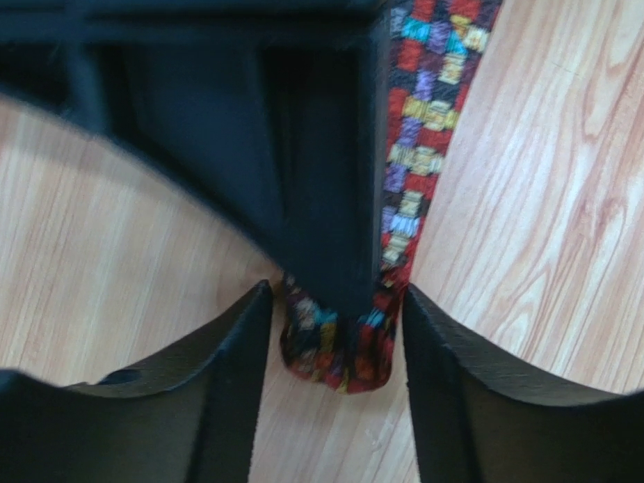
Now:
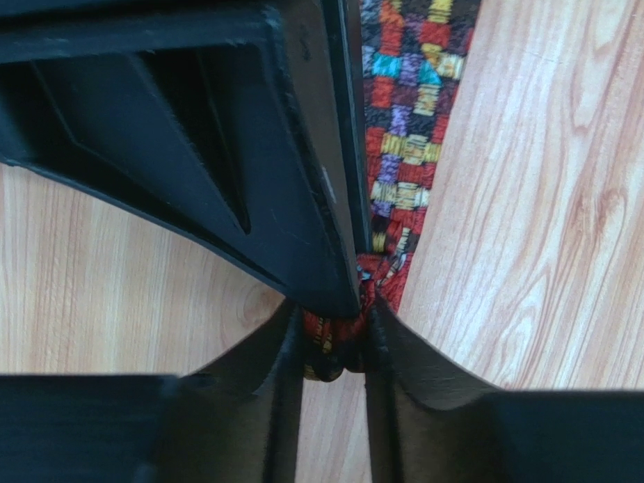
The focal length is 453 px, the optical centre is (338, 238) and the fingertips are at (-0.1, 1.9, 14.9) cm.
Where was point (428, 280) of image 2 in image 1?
[433, 264]
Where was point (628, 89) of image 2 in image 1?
[635, 107]
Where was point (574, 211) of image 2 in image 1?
[578, 215]
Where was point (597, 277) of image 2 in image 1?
[594, 282]
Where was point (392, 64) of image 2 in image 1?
[422, 29]
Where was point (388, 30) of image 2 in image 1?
out of view
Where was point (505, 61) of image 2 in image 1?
[528, 65]
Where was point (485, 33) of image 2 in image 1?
[512, 36]
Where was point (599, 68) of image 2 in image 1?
[611, 85]
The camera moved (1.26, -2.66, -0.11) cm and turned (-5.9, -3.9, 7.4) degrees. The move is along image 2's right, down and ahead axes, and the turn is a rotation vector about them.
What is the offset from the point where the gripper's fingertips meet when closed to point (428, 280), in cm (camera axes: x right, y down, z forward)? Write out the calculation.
In image 1: (433, 264)
Lens distortion: small
Without the rotation = (433, 264) rotated by (5.9, 3.9, -7.4) degrees = (465, 203)
Shift in y = 203 − 280 = -77 px
Pixels from centre = 203 − 238 = -35 px
Depth = (focal length × move down − pixels from centre × move ahead) / shift = (453 × (-2.66) − (-35) × (-0.11)) / (-77) = (-1204.98 − 3.85) / (-77) = -1208.83 / (-77) = 15.7 cm
Right of the camera = (x − centre x) × depth / focal length = (428 − 338) × 15.7 / 453 = 3.1 cm
Down from the camera = (y − centre y) × depth / focal length = (280 − 238) × 15.7 / 453 = 1.5 cm
From the fingertips = (right, down, depth) − fingertips = (3.1, 1.5, 15.7) − (-0.1, 1.9, 14.9) = (3.2, -0.4, 0.8) cm
Between the fingers? maybe
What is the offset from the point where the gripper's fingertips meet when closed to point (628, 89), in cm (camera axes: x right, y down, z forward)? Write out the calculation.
In image 1: (635, 107)
Lens distortion: small
Without the rotation = (635, 107) rotated by (5.9, 3.9, -7.4) degrees = (670, 3)
Shift in y = 3 − 89 = -86 px
Pixels from centre = 3 − 238 = -235 px
Depth = (focal length × move down − pixels from centre × move ahead) / shift = (453 × (-2.66) − (-235) × (-0.11)) / (-86) = (-1204.98 − 25.85) / (-86) = -1230.83 / (-86) = 14.3 cm
Right of the camera ≈ 9.3 cm
Down from the camera ≈ -4.8 cm
From the fingertips = (right, down, depth) − fingertips = (9.3, -4.8, 14.3) − (-0.1, 1.9, 14.9) = (9.4, -6.7, -0.6) cm
Between the fingers? no
